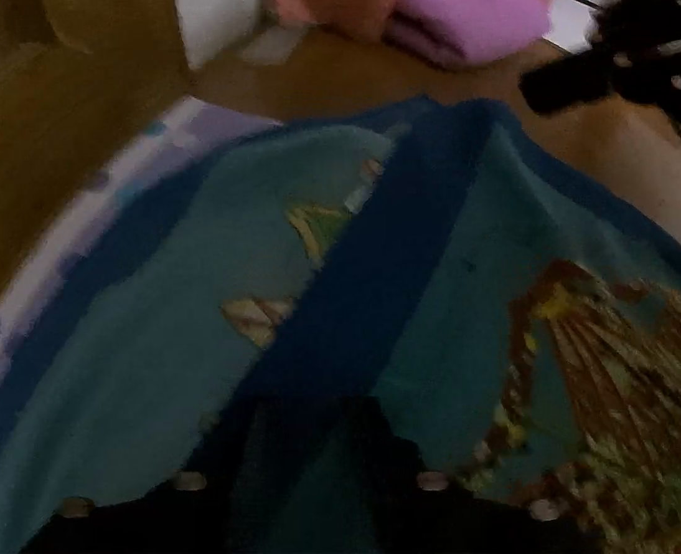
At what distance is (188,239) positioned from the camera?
0.476ft

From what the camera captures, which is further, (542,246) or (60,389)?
(542,246)

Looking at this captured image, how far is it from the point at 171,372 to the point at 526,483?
127 millimetres

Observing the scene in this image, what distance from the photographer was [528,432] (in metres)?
0.117

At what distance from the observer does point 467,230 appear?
163 millimetres

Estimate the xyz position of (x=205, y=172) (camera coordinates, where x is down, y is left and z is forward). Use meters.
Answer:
(-0.049, 0.061, 0.163)

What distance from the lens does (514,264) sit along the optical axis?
156 mm

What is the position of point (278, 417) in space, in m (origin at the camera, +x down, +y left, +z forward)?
(0.043, 0.019, 0.110)

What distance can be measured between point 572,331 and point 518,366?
33 millimetres

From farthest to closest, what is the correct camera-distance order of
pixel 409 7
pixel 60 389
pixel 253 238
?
pixel 409 7, pixel 253 238, pixel 60 389

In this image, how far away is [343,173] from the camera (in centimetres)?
17.2

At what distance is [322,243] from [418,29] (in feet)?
0.810

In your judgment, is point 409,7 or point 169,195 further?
point 409,7

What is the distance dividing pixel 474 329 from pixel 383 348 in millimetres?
37

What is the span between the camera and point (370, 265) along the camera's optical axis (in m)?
0.147

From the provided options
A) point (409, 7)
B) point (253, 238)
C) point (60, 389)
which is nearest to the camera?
point (60, 389)

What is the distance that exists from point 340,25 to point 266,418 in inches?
12.57

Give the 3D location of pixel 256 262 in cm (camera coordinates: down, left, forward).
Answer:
(-0.6, 3.2, 14.4)

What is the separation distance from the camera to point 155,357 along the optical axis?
0.389ft

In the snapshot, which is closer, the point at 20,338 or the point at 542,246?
the point at 20,338

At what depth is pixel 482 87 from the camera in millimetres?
261

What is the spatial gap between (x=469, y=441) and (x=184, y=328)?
10.7 cm

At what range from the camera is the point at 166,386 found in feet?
0.373
